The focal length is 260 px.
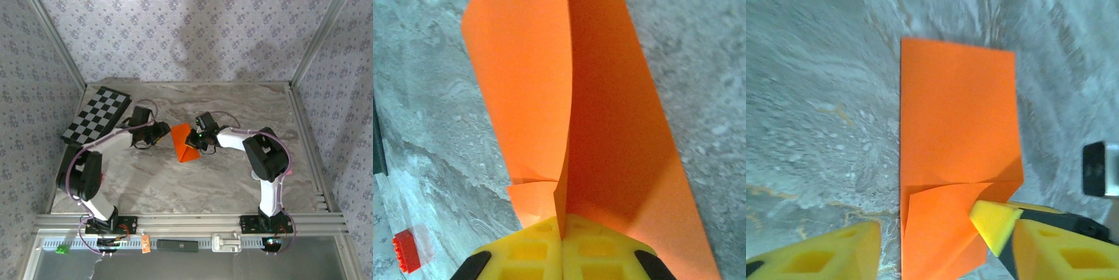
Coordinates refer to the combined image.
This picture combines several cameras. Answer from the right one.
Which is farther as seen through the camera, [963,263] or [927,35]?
[963,263]

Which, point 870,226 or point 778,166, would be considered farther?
point 778,166

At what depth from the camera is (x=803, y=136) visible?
0.134 m

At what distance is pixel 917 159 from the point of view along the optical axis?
0.577 feet

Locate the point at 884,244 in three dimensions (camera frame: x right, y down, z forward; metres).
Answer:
(-0.032, 0.070, 0.177)

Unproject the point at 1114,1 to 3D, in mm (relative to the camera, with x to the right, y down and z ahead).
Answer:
(237, -181, 326)

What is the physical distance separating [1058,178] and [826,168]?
0.925 feet

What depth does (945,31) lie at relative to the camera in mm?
175

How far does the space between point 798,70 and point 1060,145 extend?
286 millimetres

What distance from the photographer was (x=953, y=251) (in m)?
0.204

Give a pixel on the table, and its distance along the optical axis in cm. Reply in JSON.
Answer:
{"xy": [806, 110], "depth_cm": 13.2}

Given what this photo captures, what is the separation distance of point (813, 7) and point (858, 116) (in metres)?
0.058

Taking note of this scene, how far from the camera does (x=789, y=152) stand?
0.431ft

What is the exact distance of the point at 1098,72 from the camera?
1.101 ft

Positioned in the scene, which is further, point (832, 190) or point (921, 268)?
point (921, 268)

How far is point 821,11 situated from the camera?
0.128 metres

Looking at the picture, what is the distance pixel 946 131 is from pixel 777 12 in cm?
11.7

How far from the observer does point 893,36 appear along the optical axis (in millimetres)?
153
